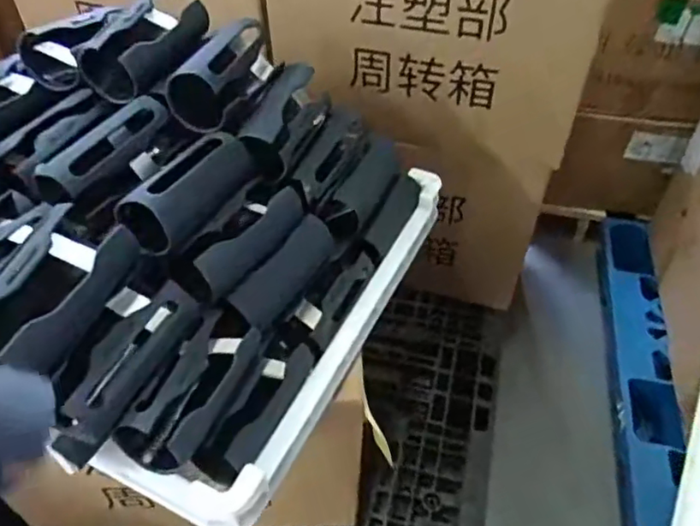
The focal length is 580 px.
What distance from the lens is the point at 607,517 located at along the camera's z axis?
4.049 ft

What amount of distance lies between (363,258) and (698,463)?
47.3 centimetres

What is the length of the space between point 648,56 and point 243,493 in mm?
1290

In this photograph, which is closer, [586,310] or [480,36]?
[480,36]

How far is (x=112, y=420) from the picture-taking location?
52.6cm

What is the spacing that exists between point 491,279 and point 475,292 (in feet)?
0.172

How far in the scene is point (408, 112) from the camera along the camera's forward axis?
103.9 centimetres

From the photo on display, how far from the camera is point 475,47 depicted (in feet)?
3.042

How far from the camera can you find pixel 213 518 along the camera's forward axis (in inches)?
23.12

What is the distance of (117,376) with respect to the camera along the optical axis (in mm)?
533

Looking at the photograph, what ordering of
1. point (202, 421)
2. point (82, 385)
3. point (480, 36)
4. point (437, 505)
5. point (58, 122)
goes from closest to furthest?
point (82, 385) → point (202, 421) → point (58, 122) → point (480, 36) → point (437, 505)

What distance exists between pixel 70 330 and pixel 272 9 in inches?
27.03

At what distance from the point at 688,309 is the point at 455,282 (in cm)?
48.5

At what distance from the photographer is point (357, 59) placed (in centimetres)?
99.9

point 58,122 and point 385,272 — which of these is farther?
point 385,272

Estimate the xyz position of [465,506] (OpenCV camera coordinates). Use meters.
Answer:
(0.218, 0.458, 1.094)

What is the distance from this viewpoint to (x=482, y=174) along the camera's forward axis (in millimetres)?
1089

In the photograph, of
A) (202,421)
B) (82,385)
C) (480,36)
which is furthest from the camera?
(480,36)

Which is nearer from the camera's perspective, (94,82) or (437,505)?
(94,82)

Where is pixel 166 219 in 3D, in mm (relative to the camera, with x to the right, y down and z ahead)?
(-183, -43, 581)

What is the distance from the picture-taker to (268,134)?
2.202ft

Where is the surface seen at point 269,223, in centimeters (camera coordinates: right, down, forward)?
(-9.1, -4.5, 65.1)

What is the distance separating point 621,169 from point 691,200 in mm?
267
